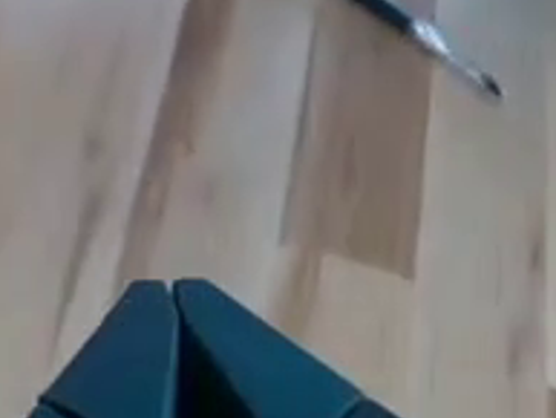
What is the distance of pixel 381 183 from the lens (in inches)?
12.06

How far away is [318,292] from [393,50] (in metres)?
0.099

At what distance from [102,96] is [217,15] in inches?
2.13

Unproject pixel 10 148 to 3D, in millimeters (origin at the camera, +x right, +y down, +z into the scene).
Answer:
(-77, -17, 260)

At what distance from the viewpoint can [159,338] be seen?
8.7 centimetres

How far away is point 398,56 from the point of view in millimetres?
333

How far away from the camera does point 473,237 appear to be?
31.0cm

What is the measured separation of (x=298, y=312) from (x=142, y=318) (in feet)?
0.605

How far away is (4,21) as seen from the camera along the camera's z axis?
0.277 metres

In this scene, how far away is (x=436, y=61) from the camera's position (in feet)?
1.109

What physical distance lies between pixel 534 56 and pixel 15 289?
0.211 m

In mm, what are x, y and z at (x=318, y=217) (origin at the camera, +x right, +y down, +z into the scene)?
(11, 2, 291)

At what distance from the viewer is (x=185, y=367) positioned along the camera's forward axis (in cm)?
8.6

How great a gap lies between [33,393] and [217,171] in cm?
8.8

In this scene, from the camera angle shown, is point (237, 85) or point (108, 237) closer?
point (108, 237)

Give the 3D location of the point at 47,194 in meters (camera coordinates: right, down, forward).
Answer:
(-0.065, -0.004, 0.259)

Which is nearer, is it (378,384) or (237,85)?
(378,384)

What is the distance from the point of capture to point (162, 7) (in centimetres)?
30.3

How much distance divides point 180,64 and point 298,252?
0.070m

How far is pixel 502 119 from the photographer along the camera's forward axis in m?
0.338
